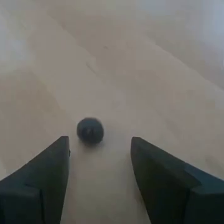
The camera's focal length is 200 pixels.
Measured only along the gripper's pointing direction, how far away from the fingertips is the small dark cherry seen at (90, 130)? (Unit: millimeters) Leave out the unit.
7
